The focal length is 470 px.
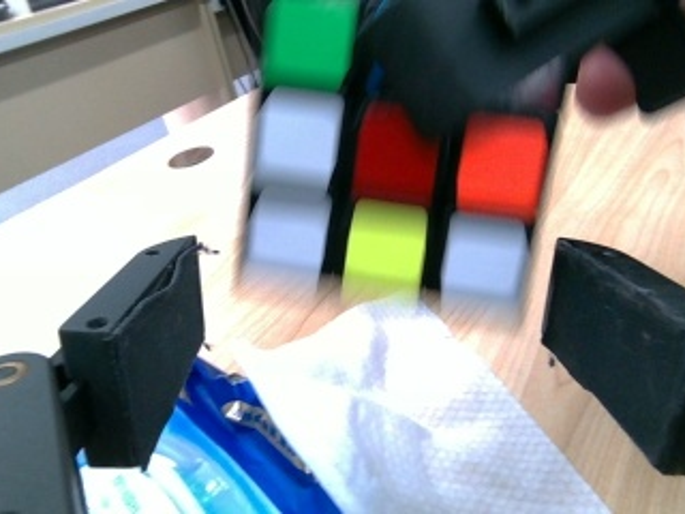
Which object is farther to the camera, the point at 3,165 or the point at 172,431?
the point at 3,165

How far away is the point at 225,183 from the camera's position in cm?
40.8

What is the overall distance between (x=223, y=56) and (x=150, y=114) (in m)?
0.380

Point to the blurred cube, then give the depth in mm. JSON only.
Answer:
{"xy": [388, 170], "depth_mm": 75}

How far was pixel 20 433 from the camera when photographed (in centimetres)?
6.2

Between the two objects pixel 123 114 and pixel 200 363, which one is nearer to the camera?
pixel 200 363

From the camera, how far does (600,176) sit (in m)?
0.323

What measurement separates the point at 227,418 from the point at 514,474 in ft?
0.365

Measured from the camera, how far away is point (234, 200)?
381 mm

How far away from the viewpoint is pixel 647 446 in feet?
0.287

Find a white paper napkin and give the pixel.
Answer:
[409, 418]

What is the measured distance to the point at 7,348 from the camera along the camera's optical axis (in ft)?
0.908

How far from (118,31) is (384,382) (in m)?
1.642

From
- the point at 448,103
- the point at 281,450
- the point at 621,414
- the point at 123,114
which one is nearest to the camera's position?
the point at 448,103

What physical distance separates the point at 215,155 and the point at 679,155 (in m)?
0.387

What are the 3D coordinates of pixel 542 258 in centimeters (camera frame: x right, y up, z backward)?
(11.4, -0.1, -26.8)

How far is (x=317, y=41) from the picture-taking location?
70 mm

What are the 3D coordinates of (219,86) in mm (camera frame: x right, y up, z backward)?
(-490, 676, -1826)

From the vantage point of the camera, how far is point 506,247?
0.075 metres
